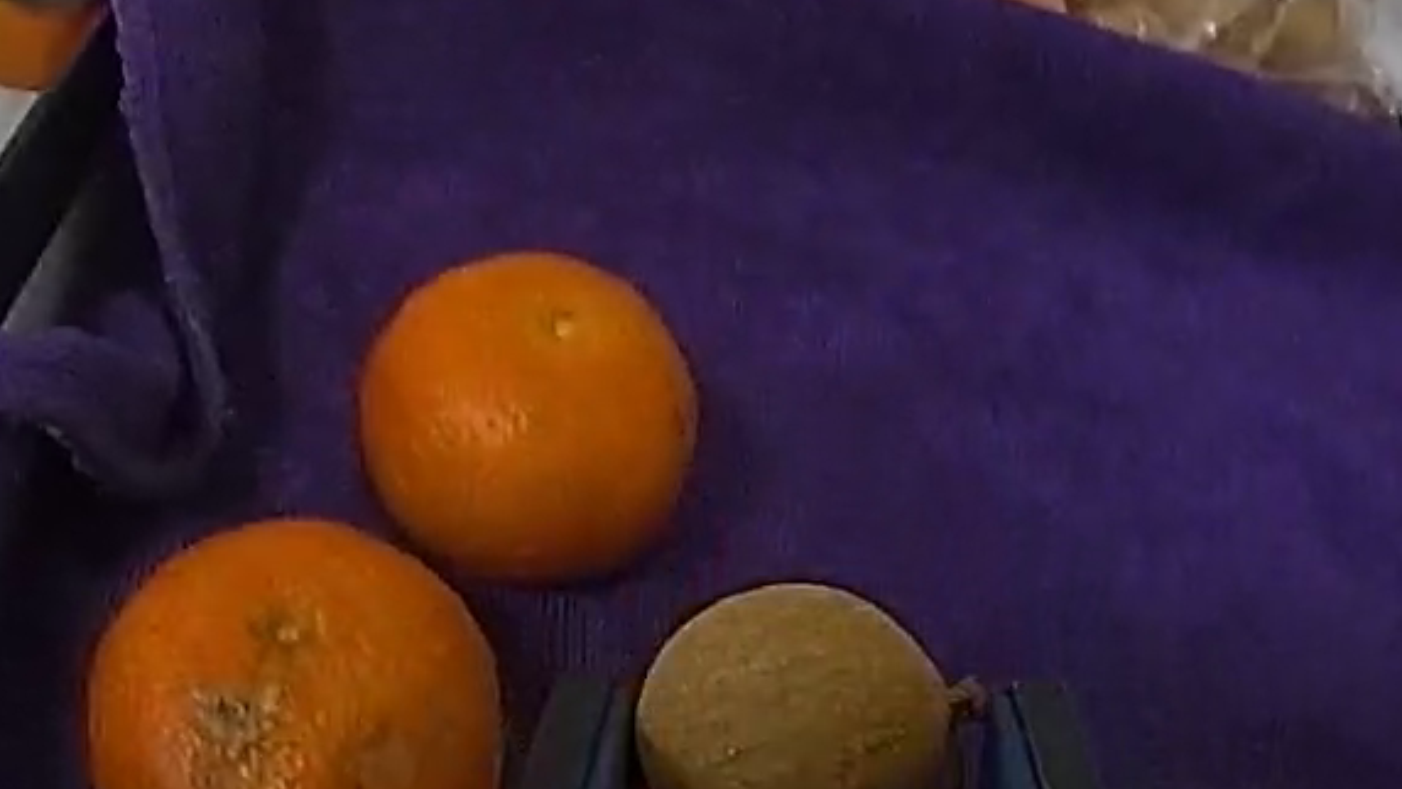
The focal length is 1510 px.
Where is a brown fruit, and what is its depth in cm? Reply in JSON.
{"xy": [800, 738], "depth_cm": 10.9}
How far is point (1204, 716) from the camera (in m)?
0.20
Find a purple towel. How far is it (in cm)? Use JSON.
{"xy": [1074, 236], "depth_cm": 26.3}
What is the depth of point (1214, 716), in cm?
19.6
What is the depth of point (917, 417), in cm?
22.1
